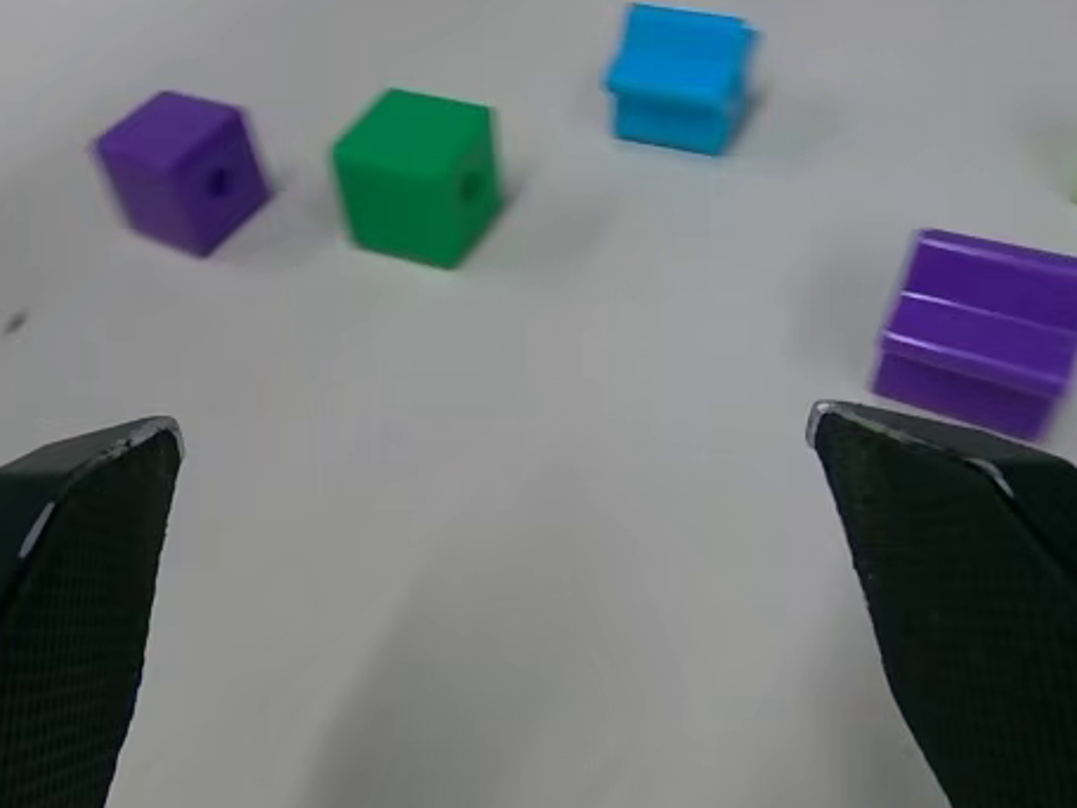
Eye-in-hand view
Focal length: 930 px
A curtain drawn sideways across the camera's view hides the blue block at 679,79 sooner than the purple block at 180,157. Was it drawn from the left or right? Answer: Right.
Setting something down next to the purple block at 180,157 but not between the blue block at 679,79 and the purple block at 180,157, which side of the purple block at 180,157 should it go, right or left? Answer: Left.
